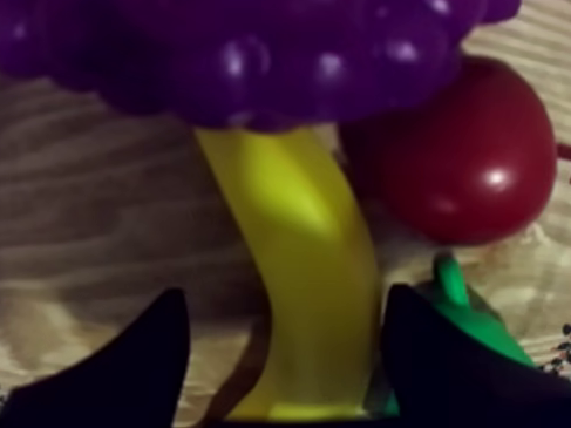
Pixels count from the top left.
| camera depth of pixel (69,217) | 13.4 centimeters. |
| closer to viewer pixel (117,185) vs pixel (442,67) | Pixel (442,67). |
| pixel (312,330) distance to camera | 11.5 centimeters. |
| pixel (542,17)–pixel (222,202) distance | 11.9 centimeters. |
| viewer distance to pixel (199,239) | 14.4 centimeters. |
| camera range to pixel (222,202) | 13.9 centimeters. |
